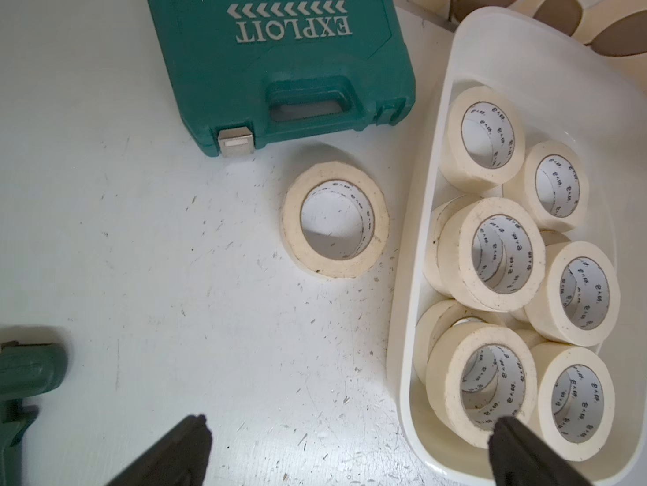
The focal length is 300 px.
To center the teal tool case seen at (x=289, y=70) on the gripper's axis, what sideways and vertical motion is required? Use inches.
left by 2.3 in; up by 4.5 in
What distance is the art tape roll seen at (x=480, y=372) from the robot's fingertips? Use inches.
12.4 in
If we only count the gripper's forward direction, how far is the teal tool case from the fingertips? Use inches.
10.7 in
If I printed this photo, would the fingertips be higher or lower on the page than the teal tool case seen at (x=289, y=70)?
lower
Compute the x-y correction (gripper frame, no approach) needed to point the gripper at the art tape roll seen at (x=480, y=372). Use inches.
right by 6.2 in; down by 7.2 in
